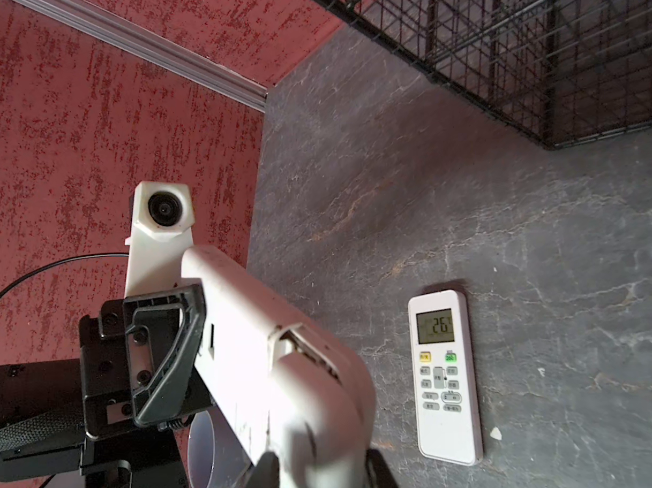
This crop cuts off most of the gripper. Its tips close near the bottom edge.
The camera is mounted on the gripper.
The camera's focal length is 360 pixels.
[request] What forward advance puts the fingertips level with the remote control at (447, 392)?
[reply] 16.2cm
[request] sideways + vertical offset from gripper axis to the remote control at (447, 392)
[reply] Right: 11.4cm / down: 13.8cm
